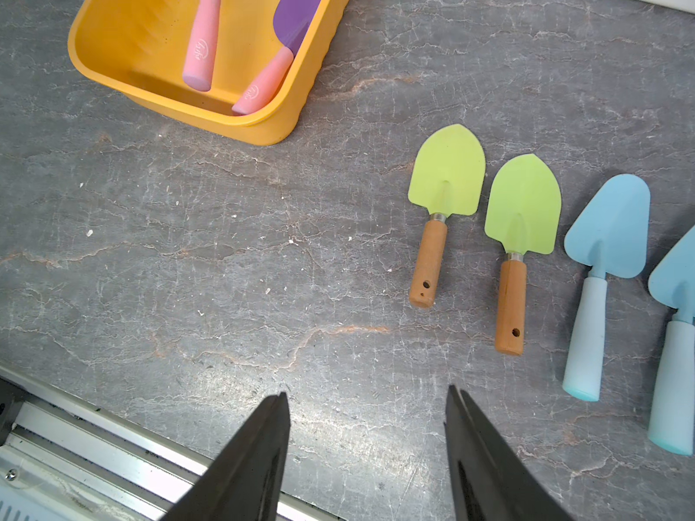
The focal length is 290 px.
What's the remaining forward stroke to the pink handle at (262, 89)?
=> roughly 29.2 cm
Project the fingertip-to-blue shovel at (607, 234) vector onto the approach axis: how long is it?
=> roughly 20.2 cm
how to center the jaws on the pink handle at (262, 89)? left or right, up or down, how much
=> left 11.1 cm; up 9.4 cm
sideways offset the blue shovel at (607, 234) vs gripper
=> right 23.7 cm
